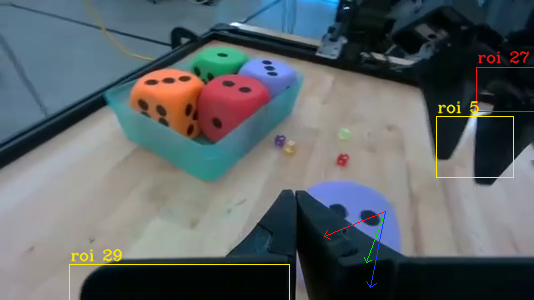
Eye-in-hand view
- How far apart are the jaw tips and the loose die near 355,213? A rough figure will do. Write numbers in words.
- Fourteen centimetres.
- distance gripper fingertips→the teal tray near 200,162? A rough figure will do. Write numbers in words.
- Twenty-three centimetres.
